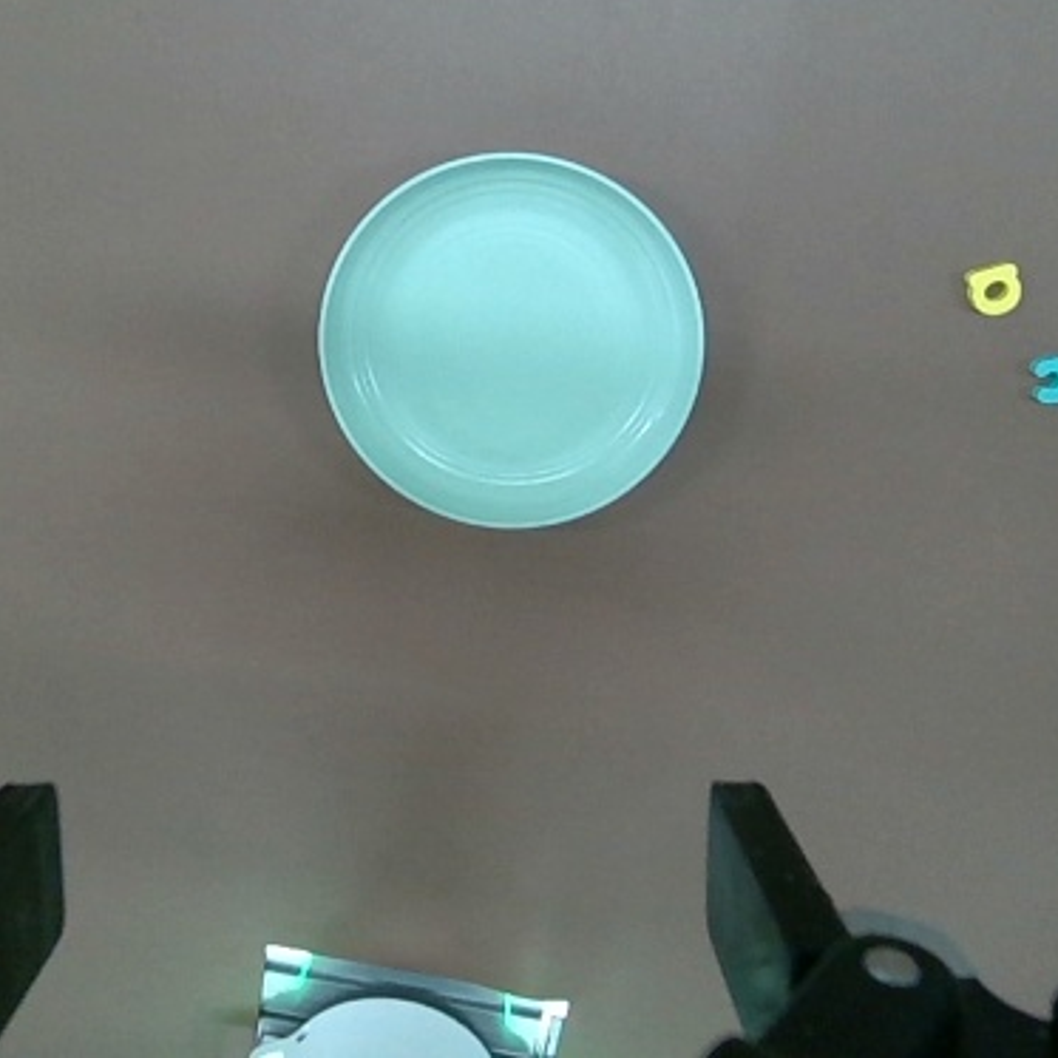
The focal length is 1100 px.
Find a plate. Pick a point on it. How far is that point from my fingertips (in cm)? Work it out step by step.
Where the fingertips would meet: pixel (388, 805), depth ≈ 16.4 cm
Plate: pixel (514, 327), depth ≈ 58.5 cm
Forward = object depth − fingertip depth = 58.5 − 16.4 = 42.1 cm
Right of the fingertips ≈ 4.1 cm
Down from the fingertips ≈ -9.5 cm
Distance = √(forward² + right² + down²) = √(42.1² + 4.1² + (-9.5)²) = 43.4 cm
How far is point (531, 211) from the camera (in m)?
0.567
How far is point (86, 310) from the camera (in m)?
0.603
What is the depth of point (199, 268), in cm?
59.3
